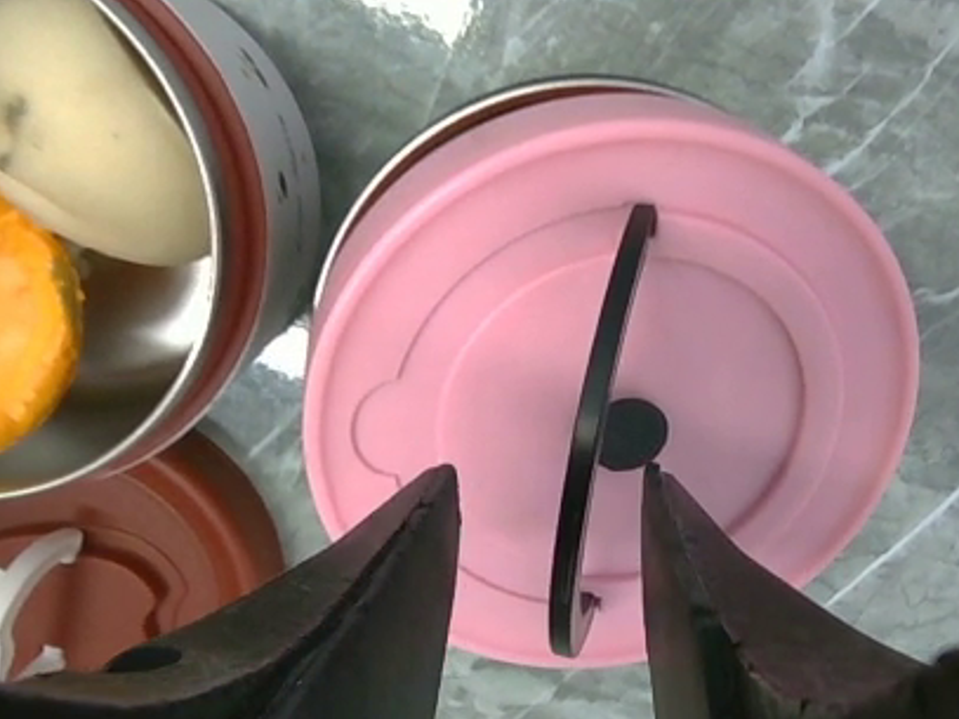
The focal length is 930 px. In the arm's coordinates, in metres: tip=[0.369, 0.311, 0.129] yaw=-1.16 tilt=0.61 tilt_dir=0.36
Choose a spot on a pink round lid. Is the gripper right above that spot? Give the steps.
Pink round lid: pixel (774, 326)
Going straight down, the gripper lands at: (547, 431)
Error right in the image ≈ 0.044 m
Error up in the image ≈ 0.019 m
Image right, in the arm's axes = (cos(yaw), sin(yaw)) = (cos(-1.16), sin(-1.16)) = (0.399, -0.917)
Image up, in the arm's axes = (-sin(yaw), cos(yaw)) = (0.917, 0.399)
Move = error right × image right + error up × image up = 0.044 × (0.399, -0.917) + 0.019 × (0.917, 0.399) = (0.035, -0.033) m
Target = tip + move = (0.369, 0.311) + (0.035, -0.033) = (0.404, 0.278) m
Distance to move = √(0.035² + (-0.033)²) = 0.048 m
Lined up (within 0.02 m)? 0.048 ≥ 0.02, so no
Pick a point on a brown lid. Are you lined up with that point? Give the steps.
Brown lid: pixel (180, 538)
Going straight down, the gripper lands at: (547, 431)
Error right in the image ≈ -0.103 m
Error up in the image ≈ -0.053 m
Image right, in the arm's axes = (cos(yaw), sin(yaw)) = (cos(-1.16), sin(-1.16)) = (0.399, -0.917)
Image up, in the arm's axes = (-sin(yaw), cos(yaw)) = (0.917, 0.399)
Move = error right × image right + error up × image up = -0.103 × (0.399, -0.917) + (-0.053) × (0.917, 0.399) = (-0.090, 0.073) m
Target = tip + move = (0.369, 0.311) + (-0.090, 0.073) = (0.279, 0.384) m
Distance to move = √((-0.090)² + 0.073²) = 0.116 m
Lined up (within 0.02 m)? 0.116 ≥ 0.02, so no
